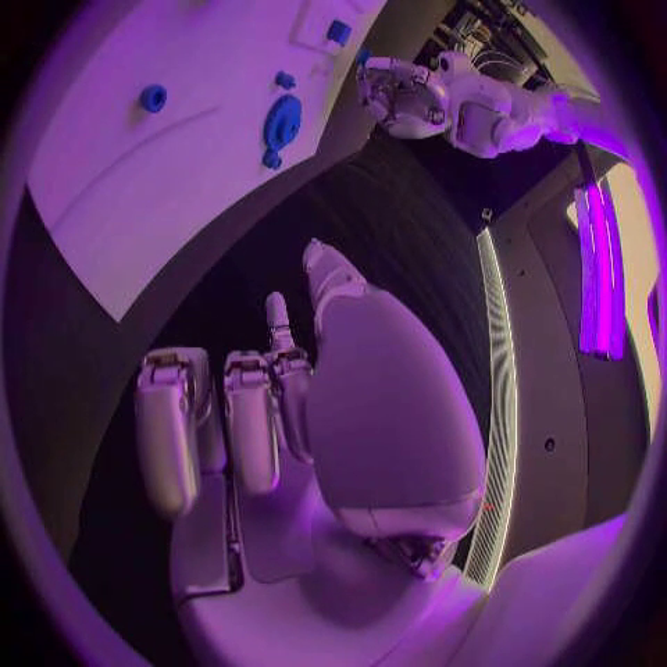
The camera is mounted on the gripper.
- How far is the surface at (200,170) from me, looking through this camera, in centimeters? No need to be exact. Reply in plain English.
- In camera coordinates, the surface at (200,170) has a depth of 13 centimeters.
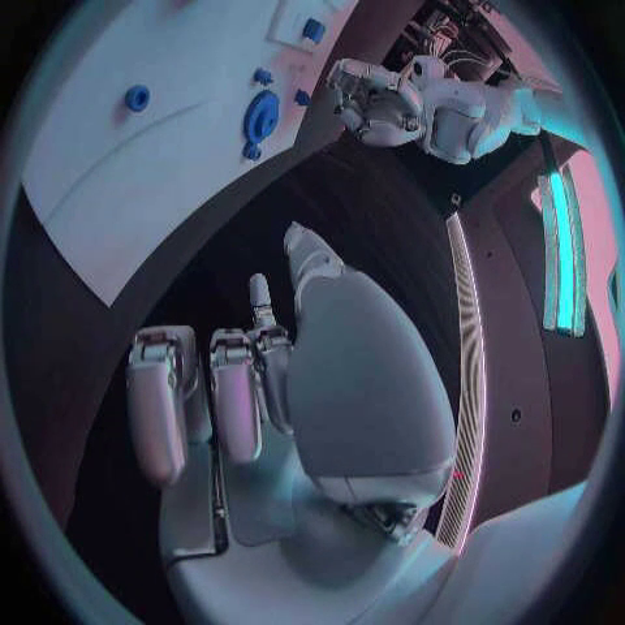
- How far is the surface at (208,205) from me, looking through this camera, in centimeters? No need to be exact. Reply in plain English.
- In camera coordinates, the surface at (208,205) has a depth of 22 centimeters.
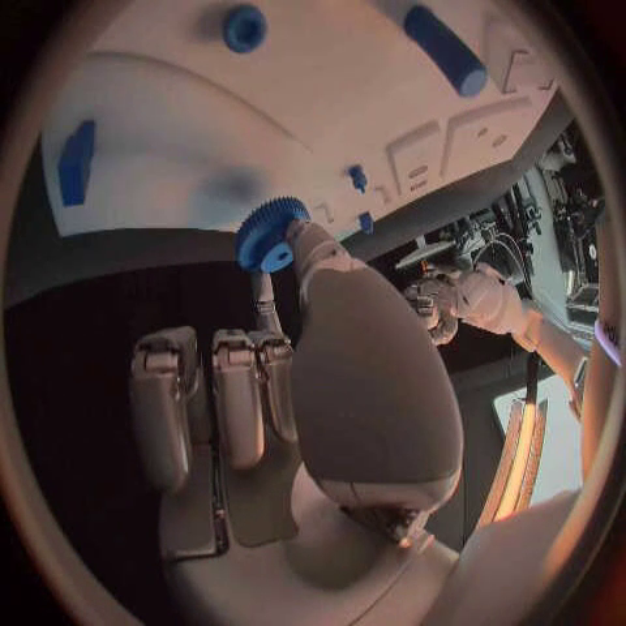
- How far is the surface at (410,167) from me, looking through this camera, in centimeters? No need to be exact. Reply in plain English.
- In camera coordinates, the surface at (410,167) has a depth of 14 centimeters.
